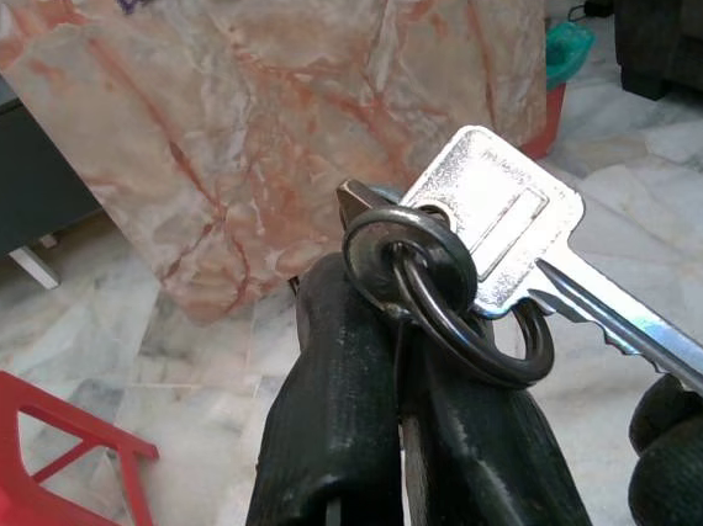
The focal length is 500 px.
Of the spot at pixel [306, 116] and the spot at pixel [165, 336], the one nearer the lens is the spot at pixel [306, 116].
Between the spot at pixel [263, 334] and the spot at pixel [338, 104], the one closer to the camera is the spot at pixel [338, 104].
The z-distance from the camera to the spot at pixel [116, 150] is 72 cm.
